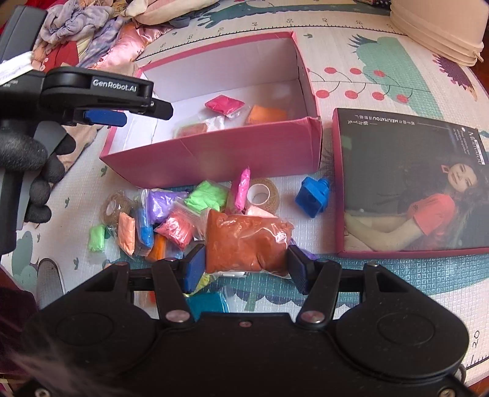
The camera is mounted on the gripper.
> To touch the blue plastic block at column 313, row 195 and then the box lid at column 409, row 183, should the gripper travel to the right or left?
right
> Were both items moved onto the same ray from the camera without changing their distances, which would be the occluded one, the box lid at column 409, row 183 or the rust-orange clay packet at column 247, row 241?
the box lid
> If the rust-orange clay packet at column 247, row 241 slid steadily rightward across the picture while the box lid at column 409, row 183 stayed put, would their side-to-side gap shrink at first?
yes
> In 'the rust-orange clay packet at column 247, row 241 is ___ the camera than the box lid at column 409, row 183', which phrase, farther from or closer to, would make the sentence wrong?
farther from
